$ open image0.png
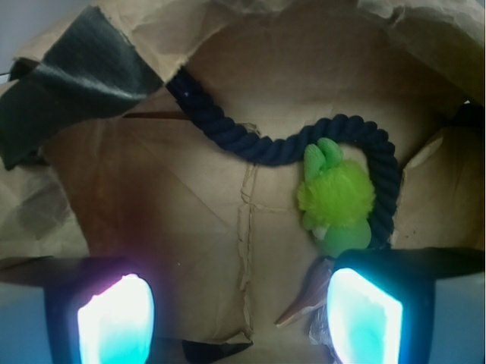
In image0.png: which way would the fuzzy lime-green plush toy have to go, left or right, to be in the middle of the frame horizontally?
Left.
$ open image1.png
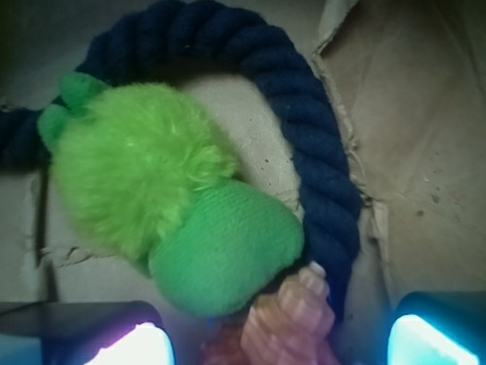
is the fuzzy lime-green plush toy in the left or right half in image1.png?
Left.
